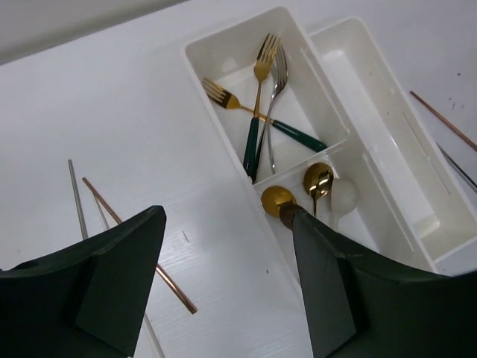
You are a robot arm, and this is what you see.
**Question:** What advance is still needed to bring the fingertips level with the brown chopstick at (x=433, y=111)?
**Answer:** ~10.7 inches

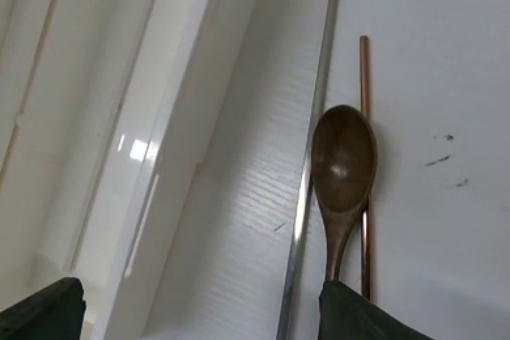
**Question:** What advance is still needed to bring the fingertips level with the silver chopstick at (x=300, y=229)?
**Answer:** ~3.2 inches

